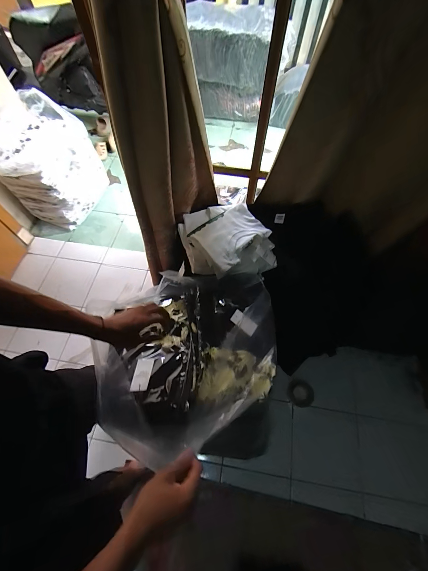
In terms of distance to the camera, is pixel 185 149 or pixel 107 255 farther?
pixel 107 255

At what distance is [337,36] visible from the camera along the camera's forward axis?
506 mm

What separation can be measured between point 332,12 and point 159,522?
0.930 m

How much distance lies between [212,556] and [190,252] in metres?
1.261

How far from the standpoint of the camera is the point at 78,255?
1662 mm

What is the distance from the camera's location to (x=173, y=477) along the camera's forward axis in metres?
0.426

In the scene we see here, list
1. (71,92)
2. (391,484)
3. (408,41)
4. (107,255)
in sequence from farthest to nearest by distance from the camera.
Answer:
(71,92)
(107,255)
(391,484)
(408,41)

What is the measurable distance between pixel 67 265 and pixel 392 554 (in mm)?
2198

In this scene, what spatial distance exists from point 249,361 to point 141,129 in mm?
751

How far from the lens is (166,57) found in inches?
22.91

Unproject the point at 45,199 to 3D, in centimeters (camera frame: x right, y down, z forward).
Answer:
(-105.7, -53.5, 159.5)

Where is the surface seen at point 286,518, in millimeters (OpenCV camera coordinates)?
(322, 1034, 1133)

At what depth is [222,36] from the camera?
166.5 cm

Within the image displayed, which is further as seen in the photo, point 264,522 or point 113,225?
point 113,225

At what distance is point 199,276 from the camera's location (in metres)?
0.812

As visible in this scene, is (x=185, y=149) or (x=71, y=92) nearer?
(x=185, y=149)

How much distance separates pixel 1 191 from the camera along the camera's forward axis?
1557 millimetres

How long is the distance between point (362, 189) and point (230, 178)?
0.748 meters

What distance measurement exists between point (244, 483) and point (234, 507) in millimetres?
216

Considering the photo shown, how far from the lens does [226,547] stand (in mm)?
1083

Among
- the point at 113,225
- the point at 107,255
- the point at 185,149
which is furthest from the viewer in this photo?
the point at 113,225

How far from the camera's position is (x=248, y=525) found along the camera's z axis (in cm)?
113.8

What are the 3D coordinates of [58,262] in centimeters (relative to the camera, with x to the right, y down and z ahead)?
(-101.6, -14.9, 166.1)
